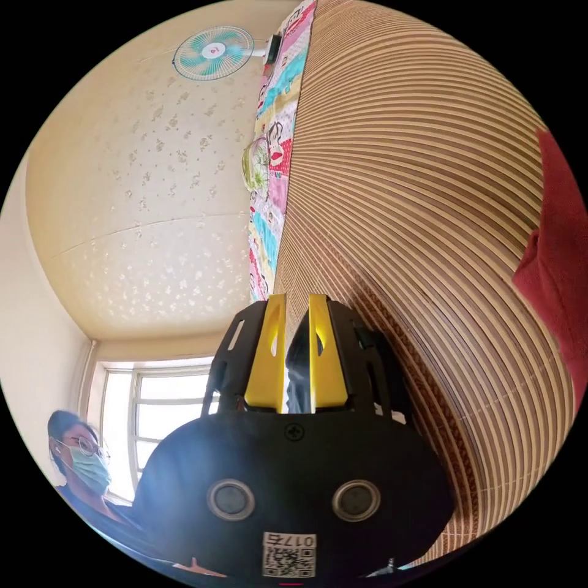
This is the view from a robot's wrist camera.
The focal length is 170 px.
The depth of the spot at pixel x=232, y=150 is 88.9 cm.
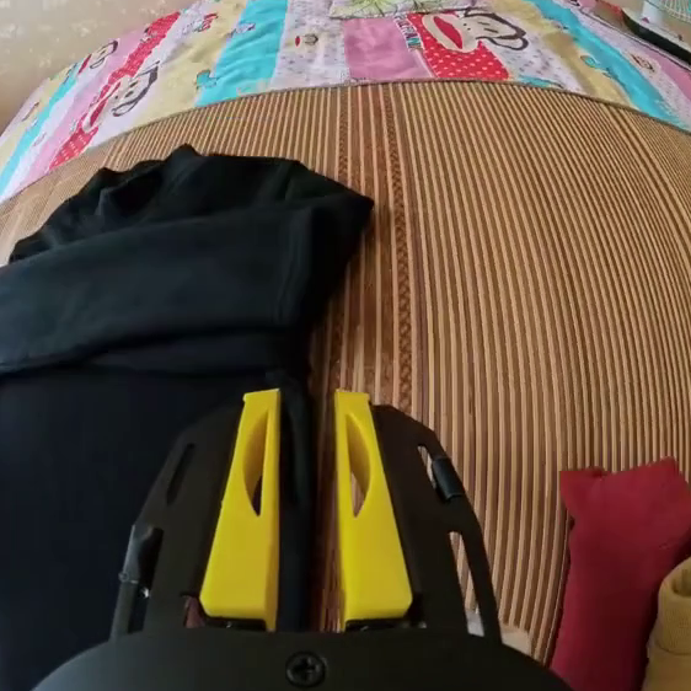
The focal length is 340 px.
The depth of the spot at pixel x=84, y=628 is 19.4 cm.
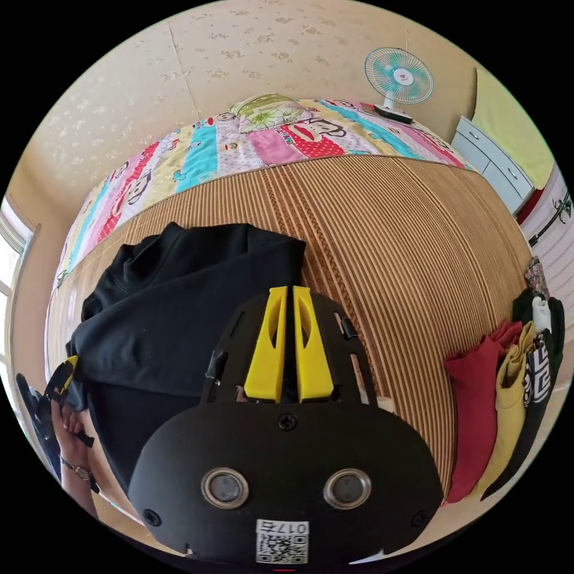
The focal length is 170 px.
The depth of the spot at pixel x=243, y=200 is 32.1 cm.
